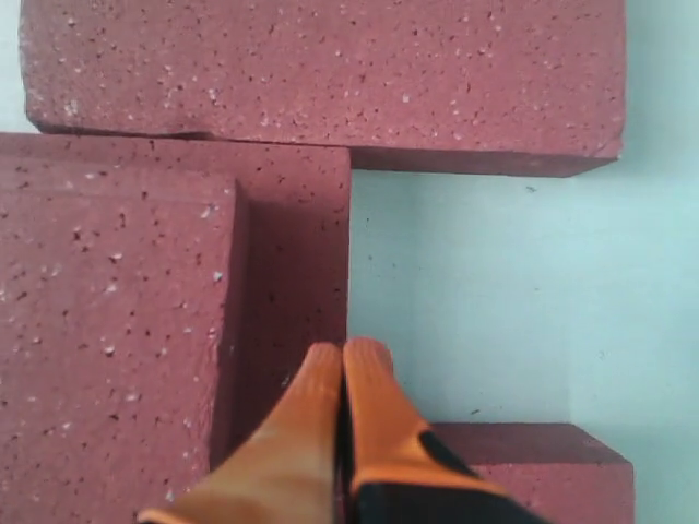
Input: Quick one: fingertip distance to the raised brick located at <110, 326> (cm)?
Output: 6.9
